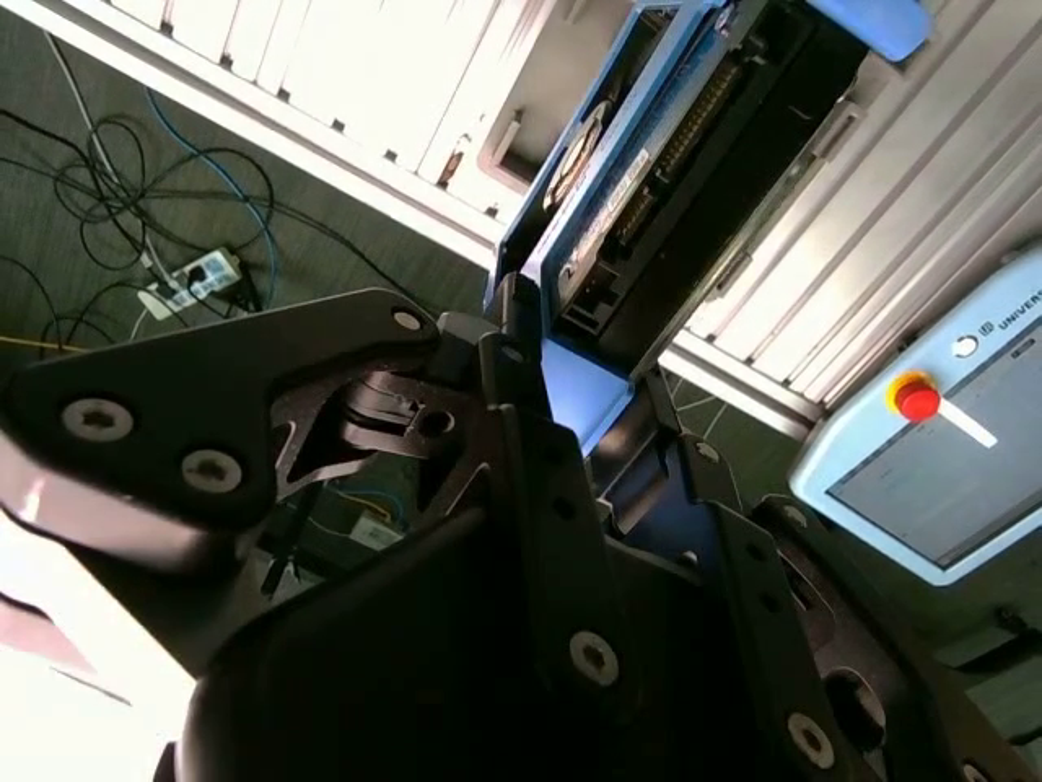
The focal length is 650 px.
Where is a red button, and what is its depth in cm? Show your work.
Position in the image: (917, 399)
Opposite edges: (903, 386), (931, 415)
Size in the image = √((931 - 903)² + (415 - 386)²) = 40 px
Actual size ≈ 3.0 cm
Distance = focal length × actual size / size in the image = 650 × 3.0 / 40 = 48.8 cm
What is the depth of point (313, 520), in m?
1.720
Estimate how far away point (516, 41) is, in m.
0.411
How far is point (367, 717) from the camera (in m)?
0.058
